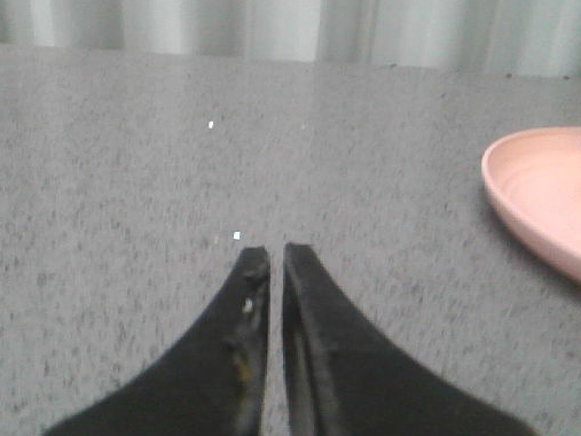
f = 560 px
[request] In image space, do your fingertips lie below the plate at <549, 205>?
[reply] yes
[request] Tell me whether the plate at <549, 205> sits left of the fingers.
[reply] no
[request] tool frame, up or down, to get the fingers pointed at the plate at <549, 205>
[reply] down
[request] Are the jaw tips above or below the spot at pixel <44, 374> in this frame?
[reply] above
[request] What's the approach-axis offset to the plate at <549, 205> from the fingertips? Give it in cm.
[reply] 22.0 cm
